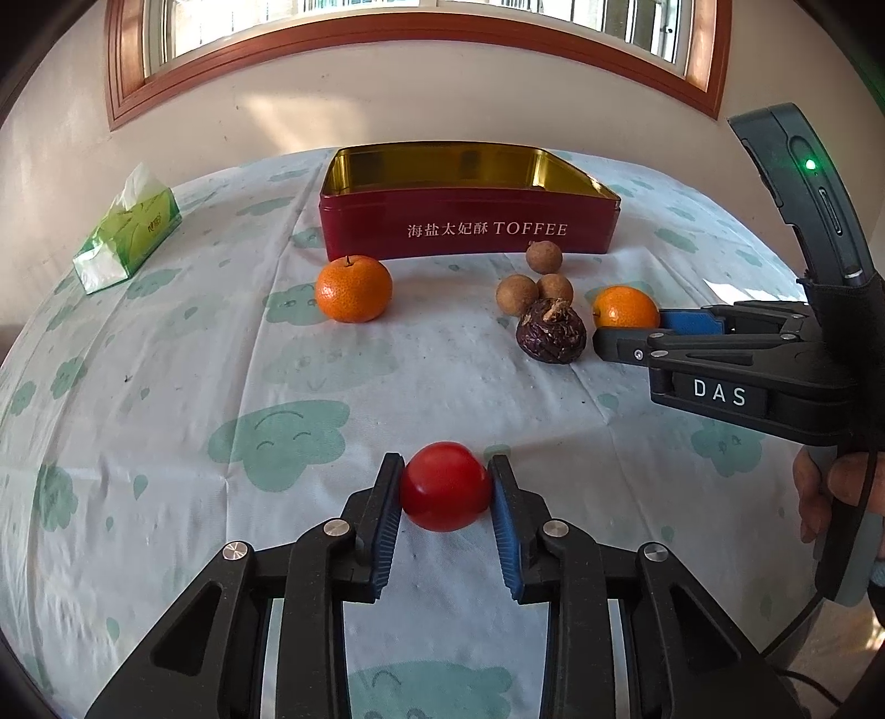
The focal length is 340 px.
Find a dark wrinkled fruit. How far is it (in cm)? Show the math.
Pixel: (551, 333)
Edge pixels: (529, 309), (577, 358)
Span in pixels = sqrt((577 - 529)^2 + (358 - 309)^2) = 69 px
Actual span: about 3.4 cm
Distance = focal length * actual span / span in pixels = 340 * 3.4 / 69 = 16.8 cm
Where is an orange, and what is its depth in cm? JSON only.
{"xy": [354, 288], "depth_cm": 16.3}
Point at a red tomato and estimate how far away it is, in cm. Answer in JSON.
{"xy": [443, 485], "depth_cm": 10.0}
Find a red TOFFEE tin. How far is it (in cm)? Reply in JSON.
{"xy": [391, 201], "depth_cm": 19.7}
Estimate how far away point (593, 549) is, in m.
0.067
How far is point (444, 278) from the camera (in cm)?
21.3
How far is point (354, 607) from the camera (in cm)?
9.4
